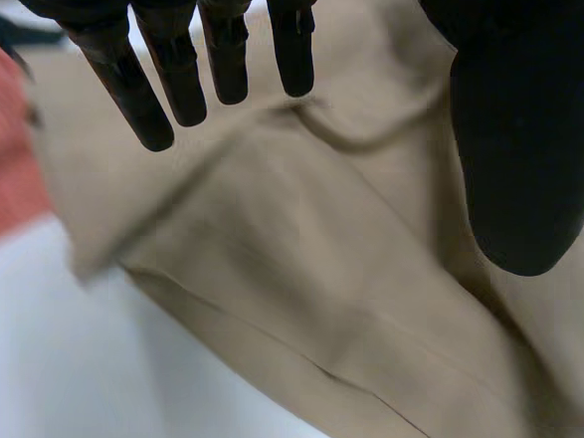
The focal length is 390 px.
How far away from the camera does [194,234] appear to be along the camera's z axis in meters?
0.288

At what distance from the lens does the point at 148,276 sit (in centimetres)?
26.9

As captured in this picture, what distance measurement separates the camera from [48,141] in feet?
1.050

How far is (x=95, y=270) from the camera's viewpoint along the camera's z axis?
26.6cm

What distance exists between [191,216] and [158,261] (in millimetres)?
41

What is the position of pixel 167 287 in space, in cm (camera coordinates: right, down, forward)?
(-8.5, 4.7, 26.7)

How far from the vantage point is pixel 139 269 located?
0.270 meters

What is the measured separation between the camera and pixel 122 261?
0.889 feet

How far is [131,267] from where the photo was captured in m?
0.270

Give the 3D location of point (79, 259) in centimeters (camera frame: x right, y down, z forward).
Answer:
(-14.6, 2.8, 26.8)

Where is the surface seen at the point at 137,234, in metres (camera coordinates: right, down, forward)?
(-0.110, 0.011, 0.280)

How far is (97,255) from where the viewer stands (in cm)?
27.0

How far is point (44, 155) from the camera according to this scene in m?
0.313
